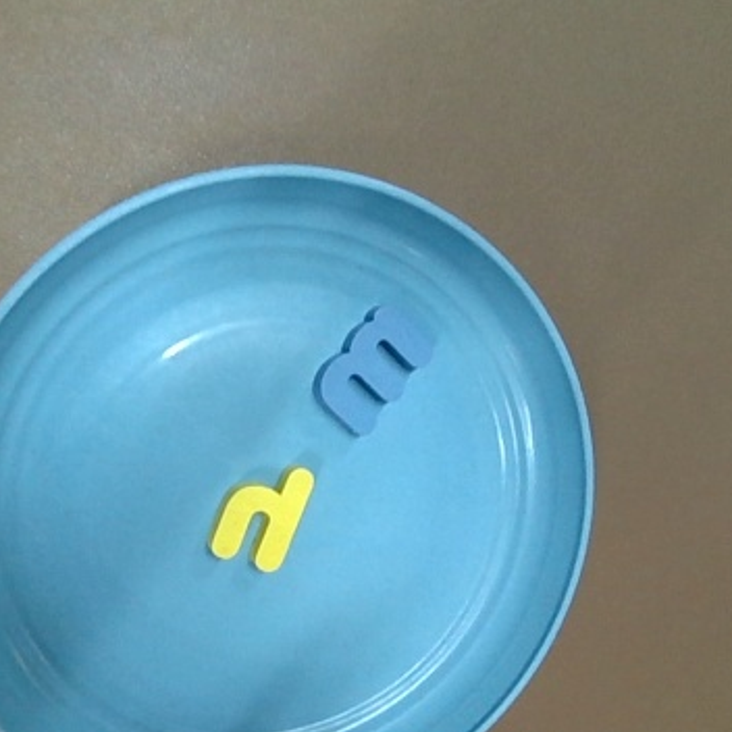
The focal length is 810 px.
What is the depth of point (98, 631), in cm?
23.9
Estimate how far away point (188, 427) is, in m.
0.237
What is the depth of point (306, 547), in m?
0.255
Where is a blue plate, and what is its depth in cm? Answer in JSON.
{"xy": [84, 340], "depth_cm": 22.1}
